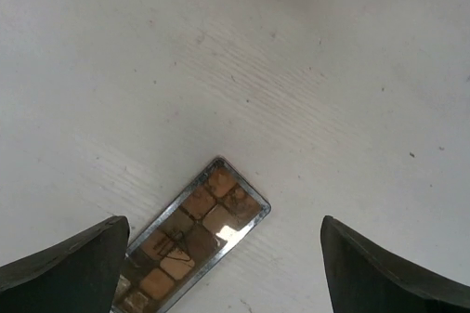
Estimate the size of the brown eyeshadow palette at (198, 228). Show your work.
True span ≈ 13.2 cm
Edge pixels: (115, 312), (246, 181)
Apparent span = √((246 − 115)² + (312 − 181)²) = 185 px
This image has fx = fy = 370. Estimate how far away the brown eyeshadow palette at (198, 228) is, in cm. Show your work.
Depth = focal length × true span ÷ apparent span = 370 × 13.2 ÷ 185 = 26.4 cm
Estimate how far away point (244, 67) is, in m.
0.234
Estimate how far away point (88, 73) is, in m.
0.227
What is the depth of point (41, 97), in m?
0.227
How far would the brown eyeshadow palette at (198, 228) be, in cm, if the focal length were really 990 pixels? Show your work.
Depth = focal length × true span ÷ apparent span = 990 × 13.2 ÷ 185 = 70.6 cm
